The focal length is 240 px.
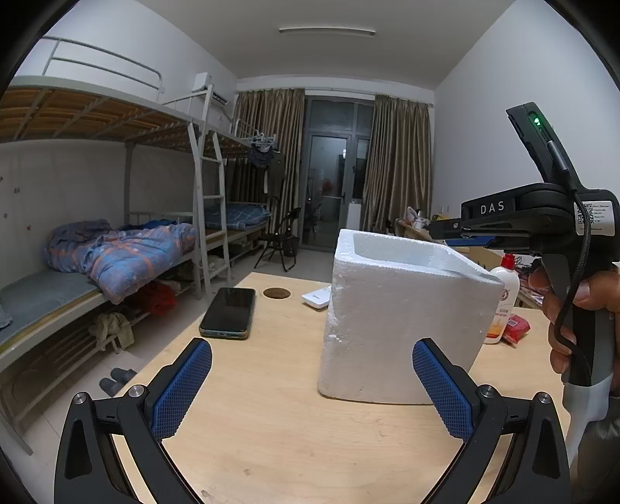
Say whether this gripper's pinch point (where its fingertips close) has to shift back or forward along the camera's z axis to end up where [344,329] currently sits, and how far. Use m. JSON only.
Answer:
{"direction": "forward", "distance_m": 0.078}

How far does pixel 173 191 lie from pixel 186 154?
1.861 ft

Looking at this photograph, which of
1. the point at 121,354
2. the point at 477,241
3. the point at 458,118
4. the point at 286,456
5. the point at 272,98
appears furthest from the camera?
the point at 272,98

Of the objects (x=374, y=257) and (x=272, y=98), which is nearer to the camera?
(x=374, y=257)

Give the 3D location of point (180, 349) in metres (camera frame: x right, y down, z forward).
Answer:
(-0.181, 0.111, 0.281)

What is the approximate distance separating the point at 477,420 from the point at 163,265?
4.768 ft

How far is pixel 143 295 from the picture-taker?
1.39 meters

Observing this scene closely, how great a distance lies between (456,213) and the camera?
2.40 meters

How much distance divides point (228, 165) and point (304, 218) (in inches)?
63.65

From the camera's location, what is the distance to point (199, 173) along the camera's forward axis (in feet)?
4.82

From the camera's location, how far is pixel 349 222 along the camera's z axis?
3729mm

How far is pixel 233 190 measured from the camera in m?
3.72

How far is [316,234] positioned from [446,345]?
3.81m

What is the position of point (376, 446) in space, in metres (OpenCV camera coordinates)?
(0.062, 0.169, 0.177)

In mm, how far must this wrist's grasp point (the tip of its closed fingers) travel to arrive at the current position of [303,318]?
286

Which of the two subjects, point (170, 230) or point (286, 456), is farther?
point (170, 230)

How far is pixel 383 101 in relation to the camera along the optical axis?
298.4cm

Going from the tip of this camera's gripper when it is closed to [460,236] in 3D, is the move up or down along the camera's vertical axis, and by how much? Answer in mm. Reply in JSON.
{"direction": "up", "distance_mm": 63}

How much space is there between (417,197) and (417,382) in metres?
3.67

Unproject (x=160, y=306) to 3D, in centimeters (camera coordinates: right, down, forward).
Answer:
(-107.7, 26.2, 144.4)

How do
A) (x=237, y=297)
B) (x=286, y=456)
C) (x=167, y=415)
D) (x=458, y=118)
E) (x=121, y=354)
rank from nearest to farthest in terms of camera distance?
(x=167, y=415) < (x=286, y=456) < (x=237, y=297) < (x=121, y=354) < (x=458, y=118)

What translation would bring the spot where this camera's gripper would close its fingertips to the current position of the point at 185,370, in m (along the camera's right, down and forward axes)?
(-0.050, 0.005, -0.051)

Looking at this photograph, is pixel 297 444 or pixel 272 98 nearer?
pixel 297 444

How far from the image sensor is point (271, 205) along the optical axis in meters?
3.65

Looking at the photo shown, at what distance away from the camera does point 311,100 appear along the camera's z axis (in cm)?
325.8

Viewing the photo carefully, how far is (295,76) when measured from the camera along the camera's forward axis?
9.981 feet

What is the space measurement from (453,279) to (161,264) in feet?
4.54
